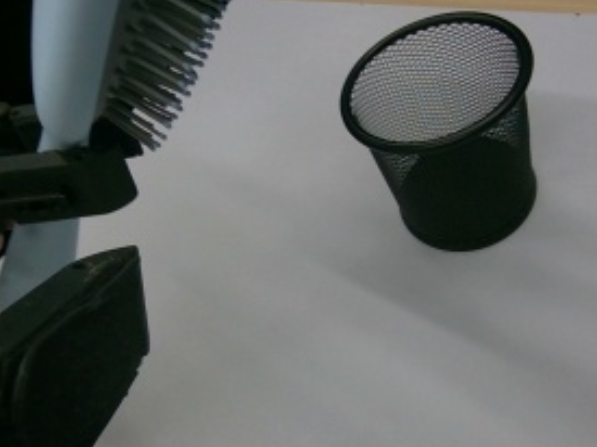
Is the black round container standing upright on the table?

Yes, it's standing upright on the table.

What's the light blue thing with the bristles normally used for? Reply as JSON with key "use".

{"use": "brushing hair"}

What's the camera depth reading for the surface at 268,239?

The surface at 268,239 sits about 34.6 cm away.

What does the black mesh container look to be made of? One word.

Metal

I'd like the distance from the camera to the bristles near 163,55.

The bristles near 163,55 sits about 14.3 cm away.

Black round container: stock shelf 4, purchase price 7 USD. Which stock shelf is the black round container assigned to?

It's assigned to stock shelf 4.

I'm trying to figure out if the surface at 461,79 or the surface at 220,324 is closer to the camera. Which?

Pretty sure it's the surface at 461,79.

